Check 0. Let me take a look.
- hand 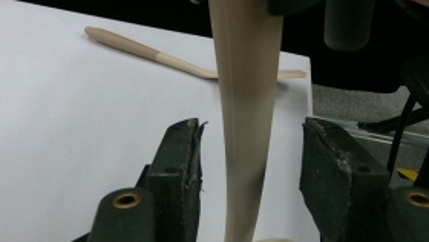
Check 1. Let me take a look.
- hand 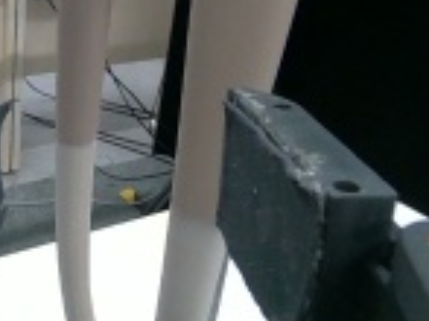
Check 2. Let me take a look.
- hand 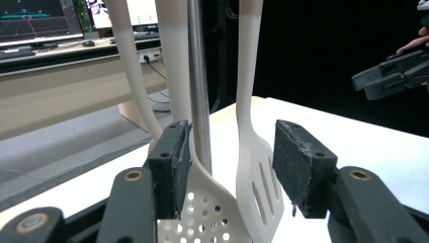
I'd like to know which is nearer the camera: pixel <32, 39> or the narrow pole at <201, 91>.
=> The narrow pole at <201, 91>
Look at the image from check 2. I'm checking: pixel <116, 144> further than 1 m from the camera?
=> Yes
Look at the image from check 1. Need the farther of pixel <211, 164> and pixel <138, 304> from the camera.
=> Pixel <138, 304>
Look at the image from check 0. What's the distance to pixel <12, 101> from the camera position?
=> About 0.372 m
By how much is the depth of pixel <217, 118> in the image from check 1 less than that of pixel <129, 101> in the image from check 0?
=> 0.248 m
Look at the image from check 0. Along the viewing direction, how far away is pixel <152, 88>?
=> About 0.413 m
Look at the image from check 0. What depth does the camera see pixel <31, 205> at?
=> About 0.287 m
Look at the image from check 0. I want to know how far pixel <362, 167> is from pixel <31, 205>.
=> About 0.291 m
